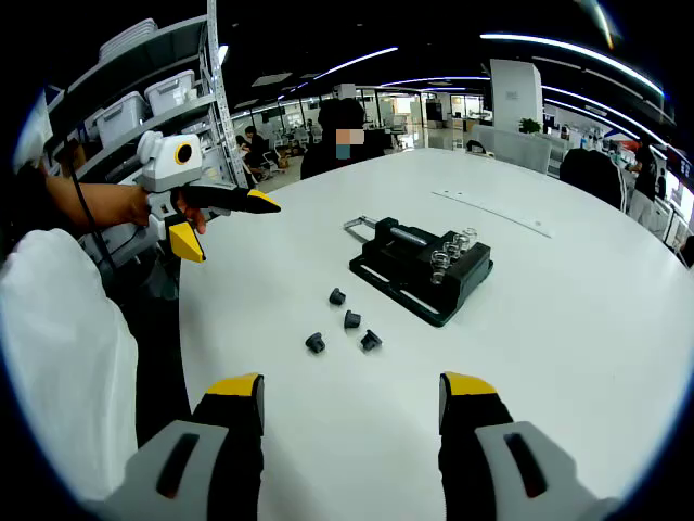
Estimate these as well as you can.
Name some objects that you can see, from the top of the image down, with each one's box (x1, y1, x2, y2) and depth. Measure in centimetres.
thin white strip: [432, 190, 553, 239], 33.2 cm
black rubber stopper: [329, 288, 346, 306], 25.5 cm
black rubber stopper: [344, 309, 361, 329], 22.5 cm
black rubber stopper: [361, 330, 382, 352], 20.2 cm
black rubber stopper: [306, 332, 325, 354], 20.8 cm

